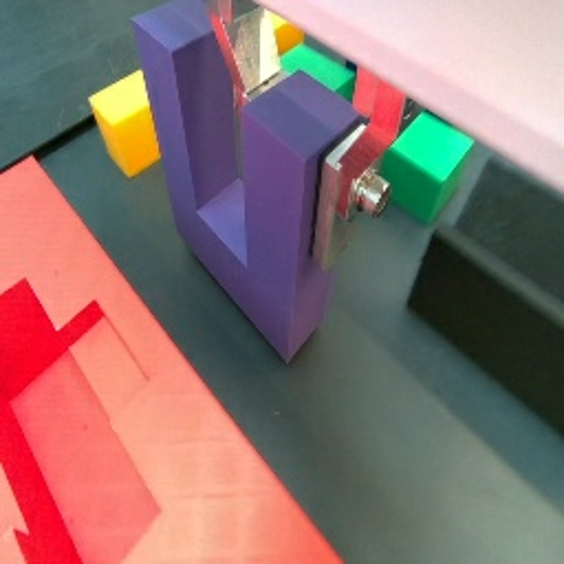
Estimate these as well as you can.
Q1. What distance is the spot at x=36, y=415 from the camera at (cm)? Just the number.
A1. 16.8

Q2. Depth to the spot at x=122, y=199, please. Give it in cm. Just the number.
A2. 25.4

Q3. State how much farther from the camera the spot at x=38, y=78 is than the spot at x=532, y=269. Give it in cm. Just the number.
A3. 6.8

